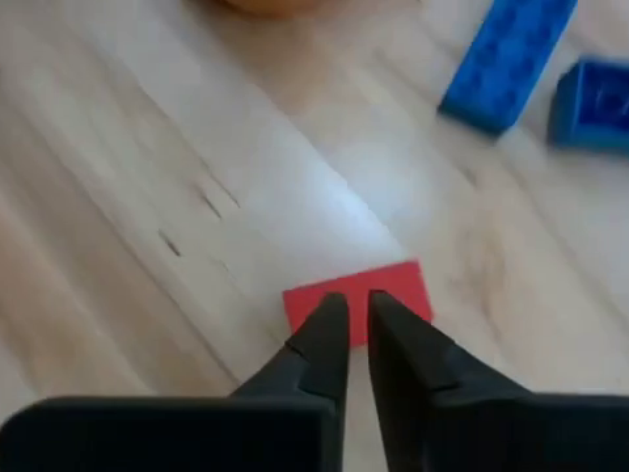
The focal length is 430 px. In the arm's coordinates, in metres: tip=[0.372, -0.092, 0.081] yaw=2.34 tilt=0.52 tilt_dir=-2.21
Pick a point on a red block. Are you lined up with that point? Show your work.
Red block: pixel (397, 279)
Going straight down, the gripper lands at: (350, 307)
Error right in the image ≈ 0.020 m
Error up in the image ≈ 0.012 m
Image right, in the arm's axes = (cos(yaw), sin(yaw)) = (cos(2.34), sin(2.34)) = (-0.696, 0.718)
Image up, in the arm's axes = (-sin(yaw), cos(yaw)) = (-0.718, -0.696)
Move = error right × image right + error up × image up = 0.020 × (-0.696, 0.718) + 0.012 × (-0.718, -0.696) = (-0.023, 0.006) m
New position = tip + move = (0.372, -0.092) + (-0.023, 0.006) = (0.349, -0.086) m
Length of the move = √((-0.023)² + 0.006²) = 0.024 m
Lined up (within 0.02 m)? 0.024 ≥ 0.02, so no
